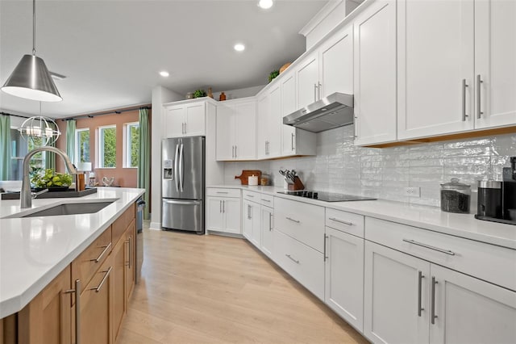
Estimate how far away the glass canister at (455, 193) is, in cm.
139.0
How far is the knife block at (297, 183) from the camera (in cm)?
317.5
